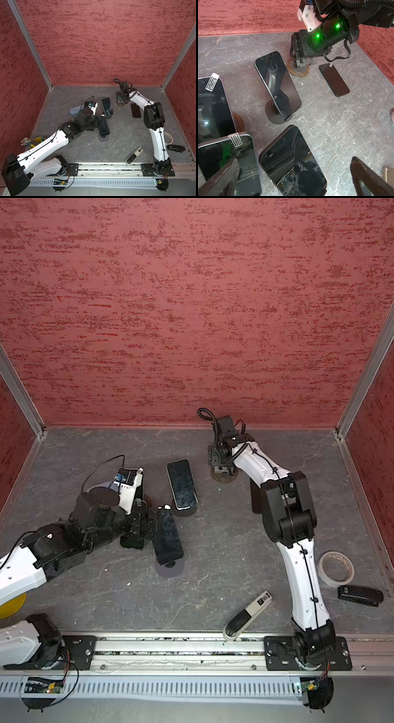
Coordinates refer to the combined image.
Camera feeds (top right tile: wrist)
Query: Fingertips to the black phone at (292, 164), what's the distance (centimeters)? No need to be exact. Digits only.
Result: 9
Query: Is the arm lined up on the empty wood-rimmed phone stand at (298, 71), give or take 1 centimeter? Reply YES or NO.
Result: NO.
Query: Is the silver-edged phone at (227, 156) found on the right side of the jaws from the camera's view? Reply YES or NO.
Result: NO.
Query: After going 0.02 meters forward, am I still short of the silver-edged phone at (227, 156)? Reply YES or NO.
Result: YES.
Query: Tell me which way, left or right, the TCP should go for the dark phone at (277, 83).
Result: left
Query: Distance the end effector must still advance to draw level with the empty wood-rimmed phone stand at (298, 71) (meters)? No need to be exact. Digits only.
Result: 0.36
